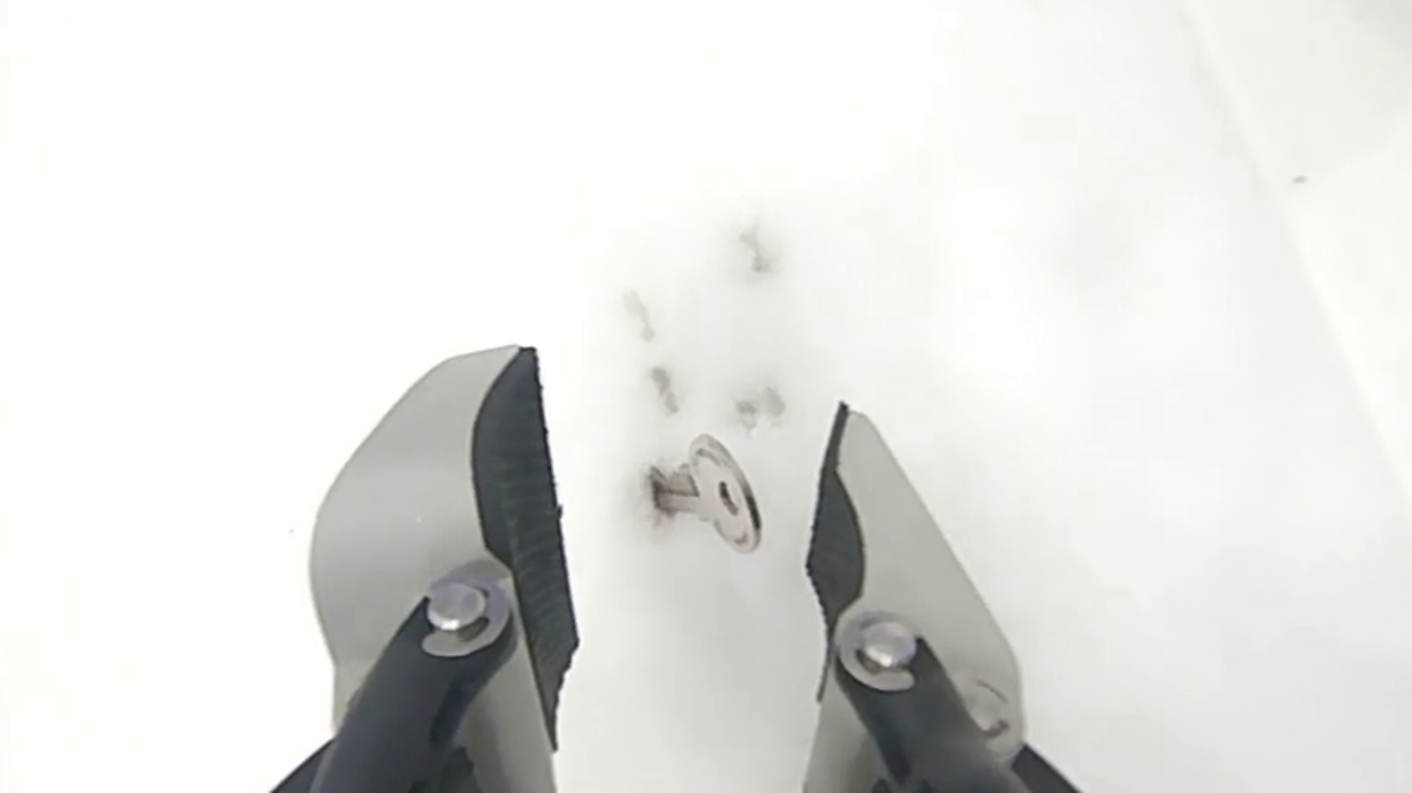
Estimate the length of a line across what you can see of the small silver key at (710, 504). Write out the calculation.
Physical size ≈ 2.1 cm
Edges: (680, 462), (745, 553)
Size in pixels = √((745 − 680)² + (553 − 462)²) = 112 px
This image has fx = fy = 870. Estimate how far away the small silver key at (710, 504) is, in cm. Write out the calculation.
Distance = focal length × physical size / size in pixels = 870 × 2.1 / 112 = 16.3 cm
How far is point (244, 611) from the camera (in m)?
0.189
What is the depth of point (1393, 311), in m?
0.135
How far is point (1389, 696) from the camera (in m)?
0.137
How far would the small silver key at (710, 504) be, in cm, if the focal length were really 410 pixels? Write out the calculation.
Distance = focal length × physical size / size in pixels = 410 × 2.1 / 112 = 7.7 cm
